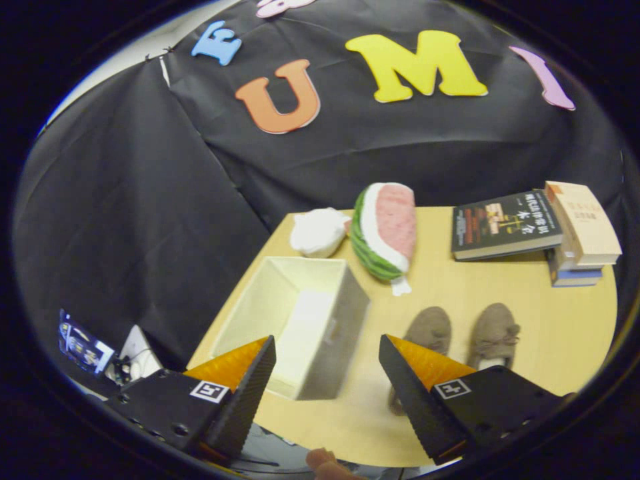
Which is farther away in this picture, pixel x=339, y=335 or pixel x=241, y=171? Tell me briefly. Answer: Seen from the camera, of pixel x=339, y=335 and pixel x=241, y=171 the further one is pixel x=241, y=171.
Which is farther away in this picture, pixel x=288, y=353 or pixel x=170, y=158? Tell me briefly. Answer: Seen from the camera, of pixel x=288, y=353 and pixel x=170, y=158 the further one is pixel x=170, y=158.
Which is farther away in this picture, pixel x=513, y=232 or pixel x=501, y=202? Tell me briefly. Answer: Seen from the camera, of pixel x=513, y=232 and pixel x=501, y=202 the further one is pixel x=501, y=202.
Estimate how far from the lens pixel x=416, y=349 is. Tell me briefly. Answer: Pixel x=416, y=349 is at a depth of 4.1 in.
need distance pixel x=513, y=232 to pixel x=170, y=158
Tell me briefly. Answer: The 3D distance between pixel x=513, y=232 and pixel x=170, y=158 comes to 48.4 in.
